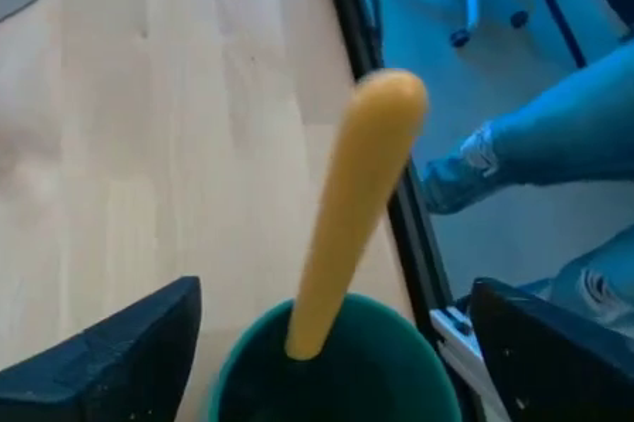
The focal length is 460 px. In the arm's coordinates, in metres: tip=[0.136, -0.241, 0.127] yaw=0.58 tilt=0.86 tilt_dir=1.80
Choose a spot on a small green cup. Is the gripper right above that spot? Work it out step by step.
Small green cup: pixel (387, 377)
Spot straight below the gripper: (280, 325)
Gap right in the picture ≈ 0.044 m
Gap up in the picture ≈ -0.012 m
Picture right, in the arm's axes = (cos(yaw), sin(yaw)) = (cos(0.58), sin(0.58)) = (0.836, 0.548)
Picture up, in the arm's axes = (-sin(yaw), cos(yaw)) = (-0.548, 0.836)
Move = gap right × picture right + gap up × picture up = 0.044 × (0.836, 0.548) + (-0.012) × (-0.548, 0.836) = (0.043, 0.014) m
New position = tip + move = (0.136, -0.241) + (0.043, 0.014) = (0.179, -0.227) m
Distance to move = √(0.043² + 0.014²) = 0.045 m
Lined up (within 0.02 m)? 0.045 ≥ 0.02, so no
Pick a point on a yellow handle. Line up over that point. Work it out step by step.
Yellow handle: pixel (389, 102)
Spot straight below the gripper: (280, 325)
Gap right in the picture ≈ -0.008 m (measured in the arm's xy plane; from this camera angle, the point appears right of the landing spot)
Gap up in the picture ≈ 0.024 m
Picture right, in the arm's axes = (cos(yaw), sin(yaw)) = (cos(0.58), sin(0.58)) = (0.836, 0.548)
Picture up, in the arm's axes = (-sin(yaw), cos(yaw)) = (-0.548, 0.836)
Move = gap right × picture right + gap up × picture up = -0.008 × (0.836, 0.548) + 0.024 × (-0.548, 0.836) = (-0.020, 0.016) m
New position = tip + move = (0.136, -0.241) + (-0.020, 0.016) = (0.116, -0.225) m
Distance to move = √((-0.020)² + 0.016²) = 0.026 m
Lined up before the move (within 0.02 m)? 0.026 ≥ 0.02, so no
